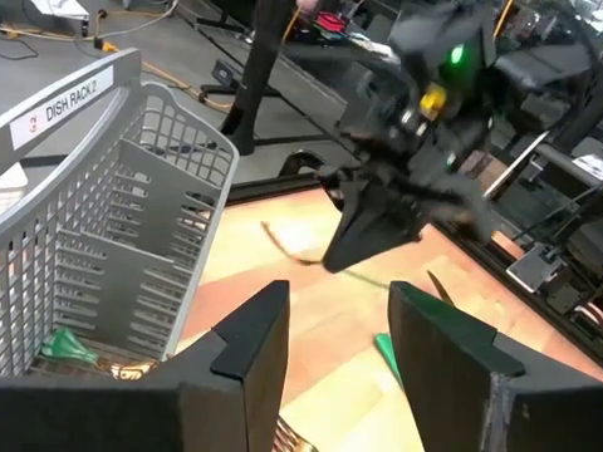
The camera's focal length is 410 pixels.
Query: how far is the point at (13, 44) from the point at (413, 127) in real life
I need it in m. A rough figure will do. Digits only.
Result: 2.89
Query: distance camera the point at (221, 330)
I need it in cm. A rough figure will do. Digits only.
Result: 7
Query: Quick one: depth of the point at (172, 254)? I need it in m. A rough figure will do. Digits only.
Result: 0.36
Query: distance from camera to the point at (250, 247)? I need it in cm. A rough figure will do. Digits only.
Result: 48
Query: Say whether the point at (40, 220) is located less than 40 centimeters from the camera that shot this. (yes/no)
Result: Yes.
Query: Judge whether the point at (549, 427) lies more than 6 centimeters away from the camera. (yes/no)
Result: No.
